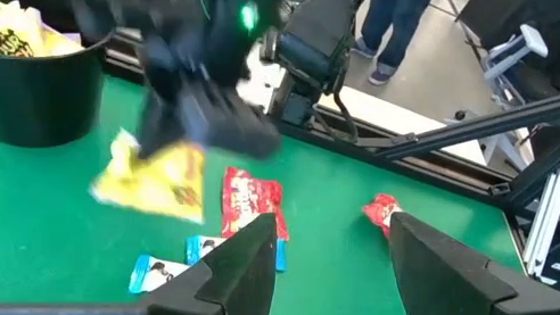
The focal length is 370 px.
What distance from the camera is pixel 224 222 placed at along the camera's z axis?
0.37 metres

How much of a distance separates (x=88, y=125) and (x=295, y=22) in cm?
24.4

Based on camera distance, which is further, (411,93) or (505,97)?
(411,93)

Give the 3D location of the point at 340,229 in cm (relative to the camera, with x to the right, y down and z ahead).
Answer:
(7.0, 8.2, 41.8)

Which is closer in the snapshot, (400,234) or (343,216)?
(400,234)

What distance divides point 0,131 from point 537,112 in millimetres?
571

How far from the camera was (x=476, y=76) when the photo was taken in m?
3.02

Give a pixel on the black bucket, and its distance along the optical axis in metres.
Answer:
(34, 90), 0.320 metres

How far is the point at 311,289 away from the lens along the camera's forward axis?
35.5 centimetres

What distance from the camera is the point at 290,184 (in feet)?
1.46

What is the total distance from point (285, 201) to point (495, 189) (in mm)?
332

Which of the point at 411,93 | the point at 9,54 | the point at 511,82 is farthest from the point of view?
the point at 411,93

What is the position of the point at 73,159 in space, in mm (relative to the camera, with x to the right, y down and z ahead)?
(-205, 3, 378)

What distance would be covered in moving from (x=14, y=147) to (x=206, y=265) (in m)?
0.38

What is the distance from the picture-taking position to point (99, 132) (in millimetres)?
412

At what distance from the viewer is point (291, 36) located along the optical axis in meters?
0.40

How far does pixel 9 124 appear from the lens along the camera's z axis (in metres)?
0.35

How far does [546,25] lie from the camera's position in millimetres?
1807
